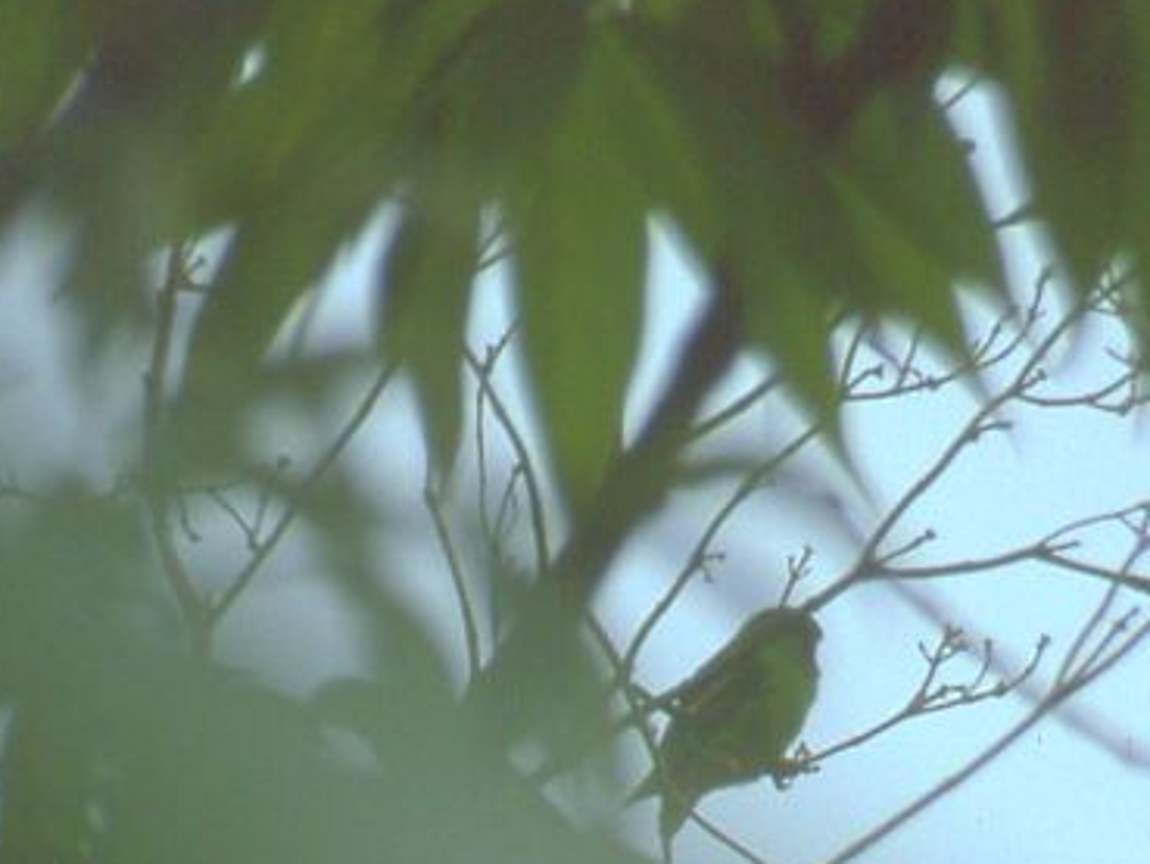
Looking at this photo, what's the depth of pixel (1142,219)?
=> 145.3 centimeters
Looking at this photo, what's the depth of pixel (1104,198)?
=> 141.2 centimeters
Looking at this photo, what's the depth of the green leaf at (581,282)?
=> 145.3 centimeters
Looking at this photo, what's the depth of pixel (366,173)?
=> 146.3 centimeters
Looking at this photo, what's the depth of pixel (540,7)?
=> 143.2 centimeters
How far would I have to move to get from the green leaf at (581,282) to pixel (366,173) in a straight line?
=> 8.9 centimeters
